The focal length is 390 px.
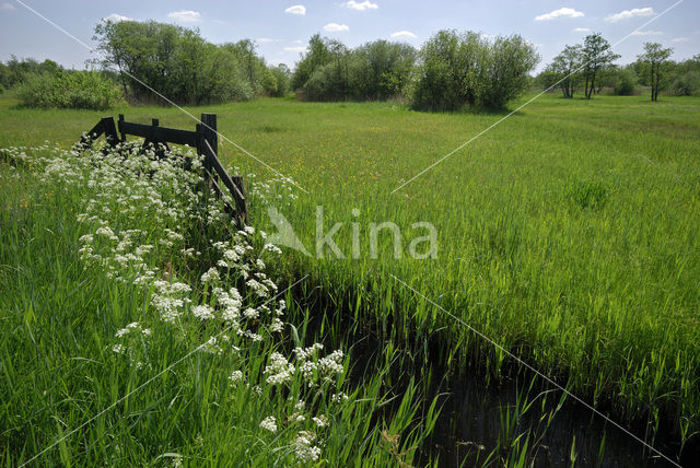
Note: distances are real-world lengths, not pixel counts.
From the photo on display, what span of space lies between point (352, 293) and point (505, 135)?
527 inches

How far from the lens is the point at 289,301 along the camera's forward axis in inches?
147

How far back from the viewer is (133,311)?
249 centimetres

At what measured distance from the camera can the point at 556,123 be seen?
18859 millimetres

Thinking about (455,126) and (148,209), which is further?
(455,126)

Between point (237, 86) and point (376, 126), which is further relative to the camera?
point (237, 86)

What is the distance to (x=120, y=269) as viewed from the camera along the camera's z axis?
3066 millimetres

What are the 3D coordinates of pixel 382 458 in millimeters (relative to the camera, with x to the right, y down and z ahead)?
(173, 1207, 2076)

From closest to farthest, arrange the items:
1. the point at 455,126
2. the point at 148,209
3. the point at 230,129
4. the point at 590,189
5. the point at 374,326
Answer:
the point at 374,326 → the point at 148,209 → the point at 590,189 → the point at 230,129 → the point at 455,126

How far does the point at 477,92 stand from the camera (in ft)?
93.8

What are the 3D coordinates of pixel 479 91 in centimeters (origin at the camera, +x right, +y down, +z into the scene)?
(958, -1055, 2858)

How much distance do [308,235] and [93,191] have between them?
3.08 m

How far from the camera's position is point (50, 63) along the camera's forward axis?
15117 millimetres

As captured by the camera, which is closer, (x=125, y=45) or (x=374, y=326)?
(x=374, y=326)

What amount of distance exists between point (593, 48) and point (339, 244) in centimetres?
998

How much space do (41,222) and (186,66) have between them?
21.4 m

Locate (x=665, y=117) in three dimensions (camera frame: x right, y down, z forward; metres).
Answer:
(13.82, -5.10, 16.94)

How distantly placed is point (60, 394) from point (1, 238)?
2.68 meters

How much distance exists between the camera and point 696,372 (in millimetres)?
2906

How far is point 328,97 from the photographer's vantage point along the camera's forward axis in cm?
5209

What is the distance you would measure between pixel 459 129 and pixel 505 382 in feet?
48.9

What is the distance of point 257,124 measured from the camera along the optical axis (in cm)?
1688

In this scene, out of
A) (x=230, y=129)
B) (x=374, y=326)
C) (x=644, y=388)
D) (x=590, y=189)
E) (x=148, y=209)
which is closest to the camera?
(x=644, y=388)
